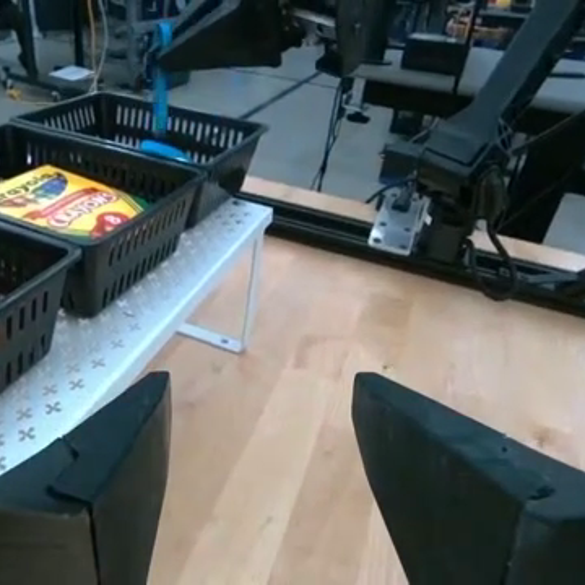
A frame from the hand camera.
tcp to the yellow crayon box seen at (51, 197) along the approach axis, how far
The forward offset of the yellow crayon box seen at (51, 197) from the gripper's fingertips along the gripper's axis is 0.204 meters.
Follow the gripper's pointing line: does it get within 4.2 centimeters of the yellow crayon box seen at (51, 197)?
No.
